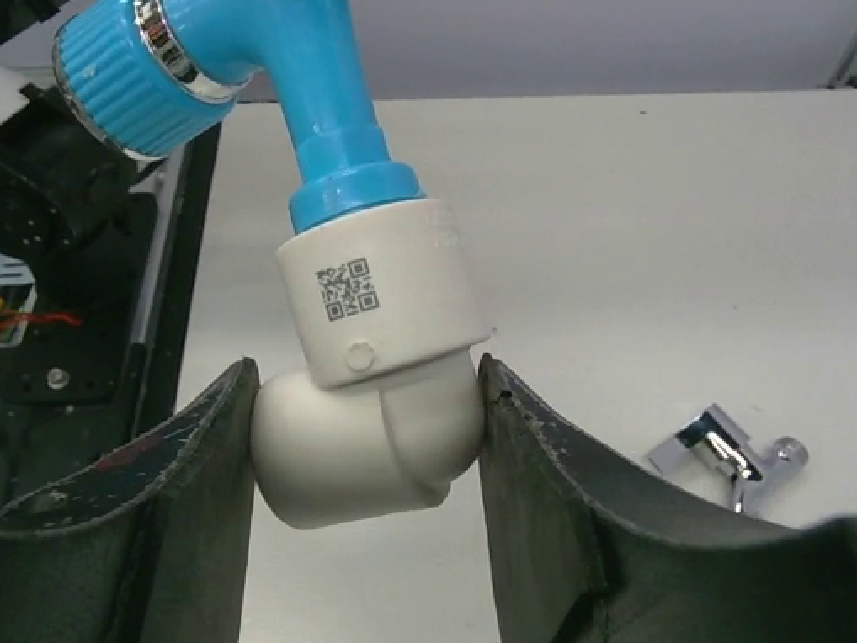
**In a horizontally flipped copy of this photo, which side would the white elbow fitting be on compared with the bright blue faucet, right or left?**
left

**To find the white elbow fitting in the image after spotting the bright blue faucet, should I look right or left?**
right

